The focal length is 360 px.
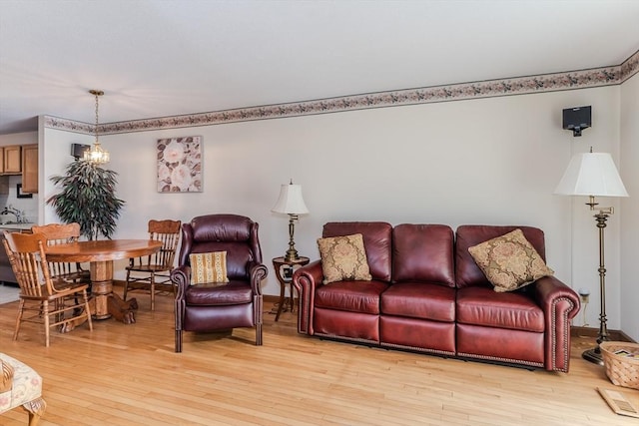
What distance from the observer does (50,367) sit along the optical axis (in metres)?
2.72

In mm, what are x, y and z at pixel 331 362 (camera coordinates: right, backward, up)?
(98, -2828, -1179)

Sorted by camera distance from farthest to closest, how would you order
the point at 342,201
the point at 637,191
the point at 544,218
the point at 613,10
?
the point at 342,201, the point at 544,218, the point at 637,191, the point at 613,10

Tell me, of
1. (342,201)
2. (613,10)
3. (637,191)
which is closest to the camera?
(613,10)

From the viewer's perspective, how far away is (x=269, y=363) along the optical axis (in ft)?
9.20

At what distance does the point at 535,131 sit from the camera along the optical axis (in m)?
3.52

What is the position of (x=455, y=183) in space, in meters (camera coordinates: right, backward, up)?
(1.43, -3.77, 0.31)

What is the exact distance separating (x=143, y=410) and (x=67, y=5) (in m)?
2.53

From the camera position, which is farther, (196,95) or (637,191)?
(196,95)

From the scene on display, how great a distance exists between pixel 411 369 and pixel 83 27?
3.42 meters

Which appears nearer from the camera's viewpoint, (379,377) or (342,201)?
(379,377)

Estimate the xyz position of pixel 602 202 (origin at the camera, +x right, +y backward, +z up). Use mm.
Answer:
(2636, -3346, 102)

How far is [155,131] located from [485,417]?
5.13 m

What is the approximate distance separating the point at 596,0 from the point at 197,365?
144 inches

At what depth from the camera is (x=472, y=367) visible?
2.75 meters

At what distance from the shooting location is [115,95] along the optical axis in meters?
4.05

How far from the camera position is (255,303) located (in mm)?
3146

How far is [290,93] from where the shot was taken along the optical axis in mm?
4051

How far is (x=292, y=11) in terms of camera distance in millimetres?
2307

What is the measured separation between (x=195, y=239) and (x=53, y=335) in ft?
5.08

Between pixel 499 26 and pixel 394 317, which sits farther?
pixel 394 317

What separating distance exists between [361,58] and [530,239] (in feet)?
7.16

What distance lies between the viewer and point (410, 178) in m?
3.93
